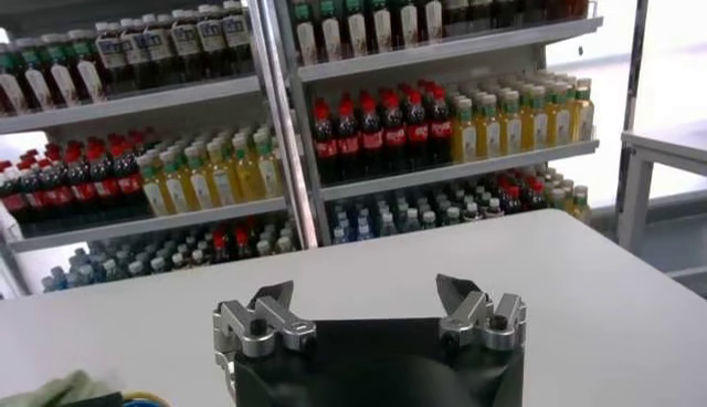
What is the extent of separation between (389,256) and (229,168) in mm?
728

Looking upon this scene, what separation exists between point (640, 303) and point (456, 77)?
1.15m

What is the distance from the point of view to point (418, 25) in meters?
1.05

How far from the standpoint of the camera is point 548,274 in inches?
18.23

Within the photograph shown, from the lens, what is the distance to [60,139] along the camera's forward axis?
137.2 centimetres

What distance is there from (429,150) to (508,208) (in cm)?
32.1

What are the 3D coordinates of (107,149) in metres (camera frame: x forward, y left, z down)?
(1.158, 0.797, -0.185)

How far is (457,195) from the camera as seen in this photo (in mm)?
1287

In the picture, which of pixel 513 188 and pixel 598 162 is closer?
pixel 513 188

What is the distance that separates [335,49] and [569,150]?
0.77 meters

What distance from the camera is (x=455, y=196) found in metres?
1.30

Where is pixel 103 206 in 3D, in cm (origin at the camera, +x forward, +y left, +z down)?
(113.2, 79.3, -0.5)

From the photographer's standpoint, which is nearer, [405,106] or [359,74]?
[405,106]

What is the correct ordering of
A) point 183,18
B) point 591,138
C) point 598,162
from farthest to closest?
point 598,162
point 591,138
point 183,18

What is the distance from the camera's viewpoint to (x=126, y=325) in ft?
1.64

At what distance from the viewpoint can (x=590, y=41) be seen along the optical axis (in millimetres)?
1483

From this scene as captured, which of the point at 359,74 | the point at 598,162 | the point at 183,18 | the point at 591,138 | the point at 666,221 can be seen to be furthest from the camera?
the point at 666,221

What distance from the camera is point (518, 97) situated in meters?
1.10

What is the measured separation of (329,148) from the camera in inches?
43.31

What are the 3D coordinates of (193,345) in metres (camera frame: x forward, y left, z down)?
(0.443, 0.199, 0.167)

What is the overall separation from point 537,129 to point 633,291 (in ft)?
2.66

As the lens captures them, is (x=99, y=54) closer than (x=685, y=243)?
Yes

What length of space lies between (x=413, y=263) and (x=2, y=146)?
2048mm
